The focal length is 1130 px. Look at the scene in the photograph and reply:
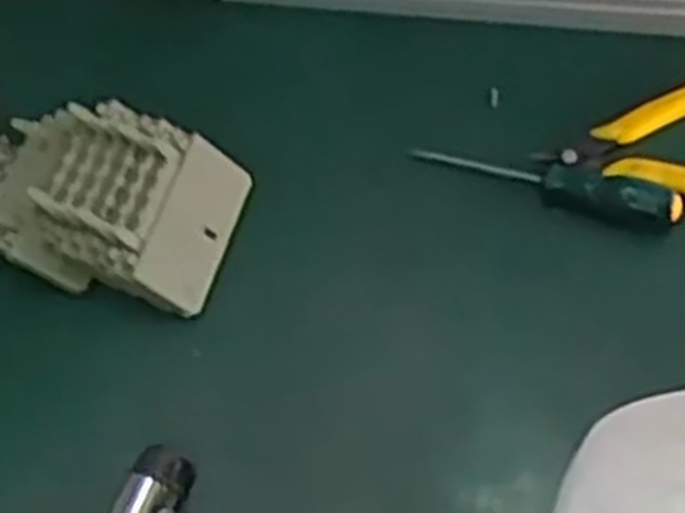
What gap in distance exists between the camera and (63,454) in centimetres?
53.7

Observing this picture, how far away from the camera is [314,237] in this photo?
588mm

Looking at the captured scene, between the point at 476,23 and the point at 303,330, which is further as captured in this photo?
the point at 476,23

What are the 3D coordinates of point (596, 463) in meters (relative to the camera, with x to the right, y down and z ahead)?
(0.063, 0.051, 0.276)

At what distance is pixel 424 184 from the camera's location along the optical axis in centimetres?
58.9

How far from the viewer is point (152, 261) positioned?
54.6cm

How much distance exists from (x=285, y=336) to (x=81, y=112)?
0.495ft

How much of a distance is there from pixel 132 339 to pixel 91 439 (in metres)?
0.053

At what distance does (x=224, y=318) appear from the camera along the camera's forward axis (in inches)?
22.24

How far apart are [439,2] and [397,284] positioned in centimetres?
16.3

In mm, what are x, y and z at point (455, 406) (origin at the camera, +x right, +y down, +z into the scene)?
(55, 73, 548)

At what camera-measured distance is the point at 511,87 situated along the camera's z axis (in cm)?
60.2

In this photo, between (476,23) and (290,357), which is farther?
(476,23)

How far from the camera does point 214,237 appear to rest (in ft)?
1.866

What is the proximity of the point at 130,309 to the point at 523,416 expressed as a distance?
199mm

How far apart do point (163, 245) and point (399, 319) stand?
120 mm

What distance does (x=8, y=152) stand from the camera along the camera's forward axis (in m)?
0.603

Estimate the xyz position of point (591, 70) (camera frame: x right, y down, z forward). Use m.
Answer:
(0.134, -0.100, 0.605)

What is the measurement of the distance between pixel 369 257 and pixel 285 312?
0.171ft

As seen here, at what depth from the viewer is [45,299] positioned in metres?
0.577
